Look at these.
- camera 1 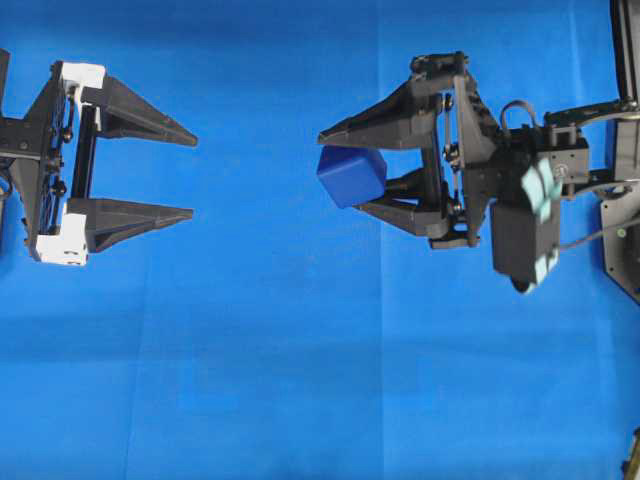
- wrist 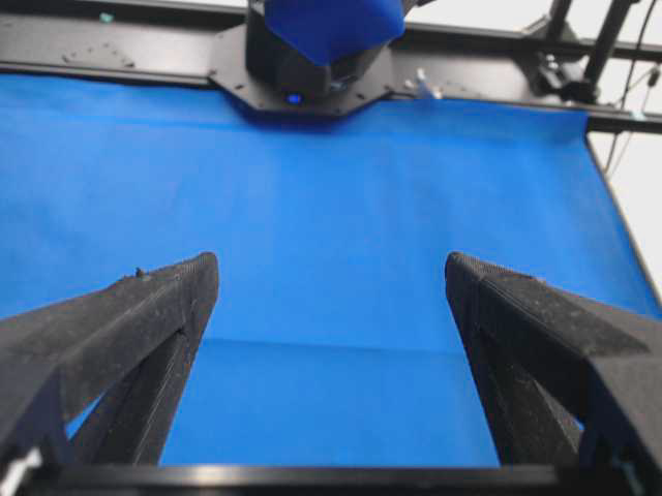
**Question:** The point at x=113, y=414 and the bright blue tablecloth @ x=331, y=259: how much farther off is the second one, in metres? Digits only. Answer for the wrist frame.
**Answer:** 0.426

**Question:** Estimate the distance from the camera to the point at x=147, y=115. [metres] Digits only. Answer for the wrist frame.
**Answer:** 0.667

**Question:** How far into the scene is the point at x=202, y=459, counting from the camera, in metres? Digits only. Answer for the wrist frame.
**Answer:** 0.426

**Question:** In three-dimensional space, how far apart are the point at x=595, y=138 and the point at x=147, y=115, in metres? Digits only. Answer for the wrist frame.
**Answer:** 0.477

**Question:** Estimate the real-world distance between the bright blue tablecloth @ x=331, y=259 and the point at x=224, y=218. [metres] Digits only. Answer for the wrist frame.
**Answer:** 0.103

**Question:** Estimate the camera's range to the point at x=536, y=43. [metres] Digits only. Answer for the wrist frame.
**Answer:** 0.827

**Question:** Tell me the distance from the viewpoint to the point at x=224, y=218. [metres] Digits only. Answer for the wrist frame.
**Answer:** 0.578

